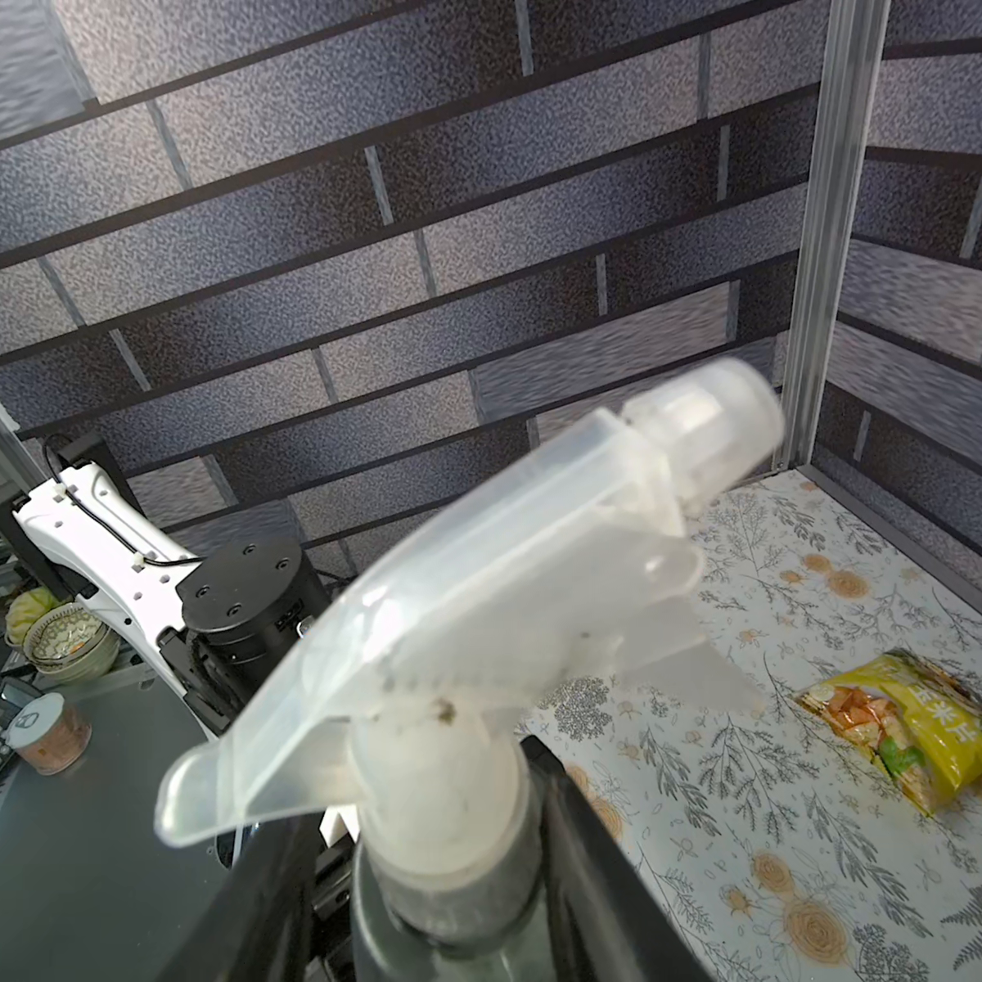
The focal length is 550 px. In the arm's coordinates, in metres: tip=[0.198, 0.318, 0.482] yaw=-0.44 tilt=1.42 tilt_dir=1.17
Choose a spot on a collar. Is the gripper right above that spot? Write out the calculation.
Collar: pixel (437, 799)
Going straight down, the gripper lands at: (426, 809)
Gap right in the image ≈ 0.006 m
Gap up in the image ≈ -0.010 m
Image right, in the arm's axes = (cos(yaw), sin(yaw)) = (cos(-0.44), sin(-0.44)) = (0.905, -0.426)
Image up, in the arm's axes = (-sin(yaw), cos(yaw)) = (0.426, 0.905)
Move = gap right * image right + gap up * image up = 0.006 * (0.905, -0.426) + (-0.010) * (0.426, 0.905) = (0.001, -0.012) m
Goal = tip + move = (0.198, 0.318) + (0.001, -0.012) = (0.199, 0.306) m
Distance to move = sqrt(0.001^2 + (-0.012)^2) = 0.012 m
Lined up (within 0.02 m)? 0.012 < 0.02, so yes
